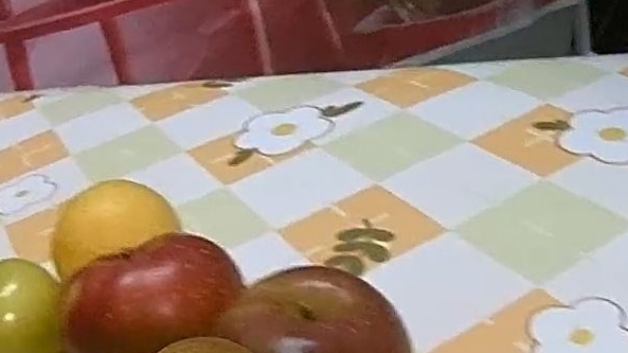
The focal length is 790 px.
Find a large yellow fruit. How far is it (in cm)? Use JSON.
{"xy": [109, 218], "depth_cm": 30.4}
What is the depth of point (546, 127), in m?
0.369
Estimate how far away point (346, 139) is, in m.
0.412
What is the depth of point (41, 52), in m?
0.968
